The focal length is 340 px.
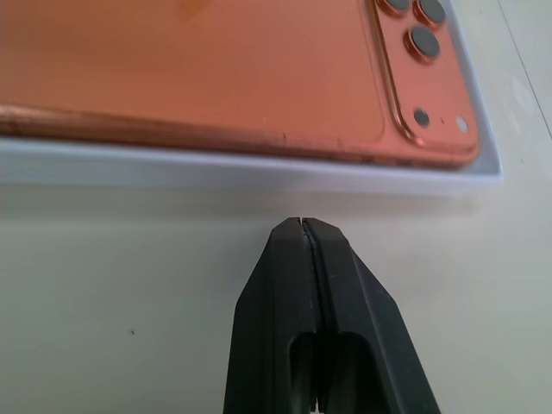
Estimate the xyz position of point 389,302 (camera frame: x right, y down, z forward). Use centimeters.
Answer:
(2.3, 1.9, 6.5)

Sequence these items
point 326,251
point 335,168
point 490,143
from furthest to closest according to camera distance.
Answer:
point 490,143 > point 335,168 > point 326,251

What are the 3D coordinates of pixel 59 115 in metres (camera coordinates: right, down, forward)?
(-0.046, -0.020, 0.072)

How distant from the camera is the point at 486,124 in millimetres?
155

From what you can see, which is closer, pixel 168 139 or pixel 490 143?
pixel 168 139

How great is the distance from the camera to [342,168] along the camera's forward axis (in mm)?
111

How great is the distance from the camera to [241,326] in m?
0.062

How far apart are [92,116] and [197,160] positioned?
0.083 ft

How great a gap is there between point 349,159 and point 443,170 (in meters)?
0.042

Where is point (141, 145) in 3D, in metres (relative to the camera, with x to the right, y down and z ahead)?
(-0.031, -0.015, 0.082)

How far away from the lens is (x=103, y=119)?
77 millimetres

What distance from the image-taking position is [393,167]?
0.119 metres

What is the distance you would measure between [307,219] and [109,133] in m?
0.051

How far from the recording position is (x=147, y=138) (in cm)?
8.1

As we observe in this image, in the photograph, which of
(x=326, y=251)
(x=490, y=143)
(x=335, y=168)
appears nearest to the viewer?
(x=326, y=251)

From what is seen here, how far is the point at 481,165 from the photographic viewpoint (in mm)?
145

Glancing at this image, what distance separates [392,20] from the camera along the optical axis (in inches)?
5.41

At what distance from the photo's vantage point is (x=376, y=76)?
0.126 meters

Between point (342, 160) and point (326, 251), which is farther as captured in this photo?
point (342, 160)

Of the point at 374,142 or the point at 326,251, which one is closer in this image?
the point at 326,251

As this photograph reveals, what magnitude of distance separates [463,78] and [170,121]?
0.471 ft

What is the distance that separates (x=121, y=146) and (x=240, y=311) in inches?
1.88

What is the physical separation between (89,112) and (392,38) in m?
0.115
